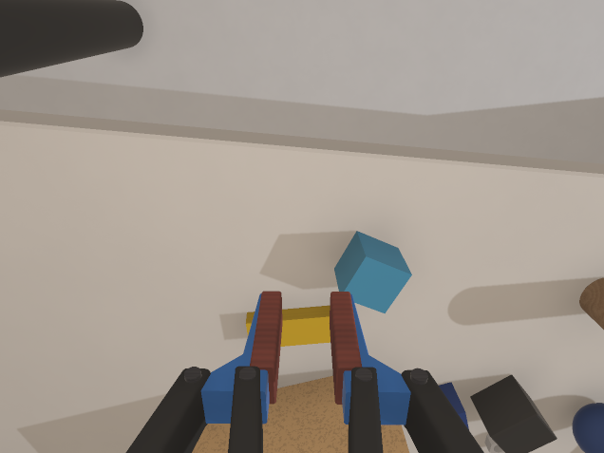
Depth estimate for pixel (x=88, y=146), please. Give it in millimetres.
248 millimetres.
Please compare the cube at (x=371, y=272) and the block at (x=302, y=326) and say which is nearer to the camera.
The cube.
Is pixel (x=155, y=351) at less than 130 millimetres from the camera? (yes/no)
No.
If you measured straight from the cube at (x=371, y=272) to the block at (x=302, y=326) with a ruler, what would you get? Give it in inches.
3.0 inches.
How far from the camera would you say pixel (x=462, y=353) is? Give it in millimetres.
343 millimetres.
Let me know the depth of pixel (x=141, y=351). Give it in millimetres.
325 millimetres.
